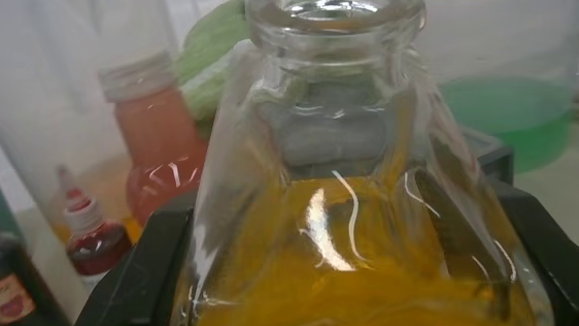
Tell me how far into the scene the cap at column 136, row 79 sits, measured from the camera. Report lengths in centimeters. Approximately 21.0 cm.
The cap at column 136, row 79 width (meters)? Approximately 0.017 m.
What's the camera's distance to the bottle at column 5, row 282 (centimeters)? Approximately 27.2 cm.
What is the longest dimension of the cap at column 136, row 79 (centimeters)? Approximately 3.7 cm.
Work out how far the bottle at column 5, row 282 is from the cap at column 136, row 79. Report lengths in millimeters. Approximately 180 mm.
